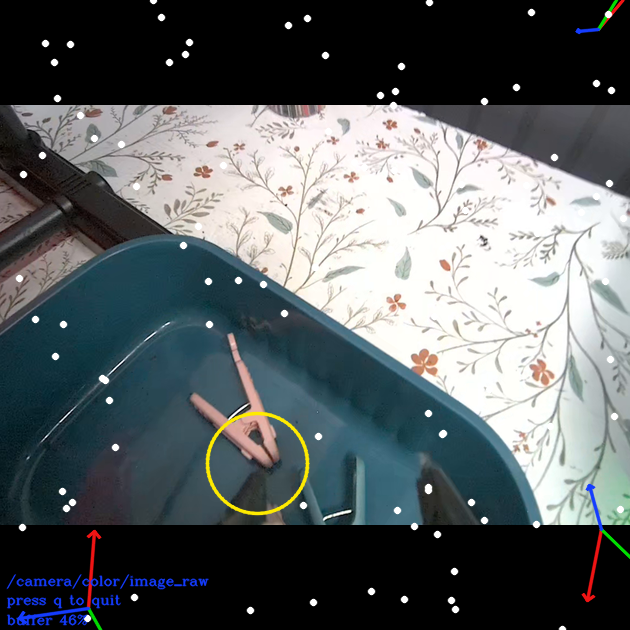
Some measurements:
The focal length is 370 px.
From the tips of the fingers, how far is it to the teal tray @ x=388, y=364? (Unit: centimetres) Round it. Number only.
8
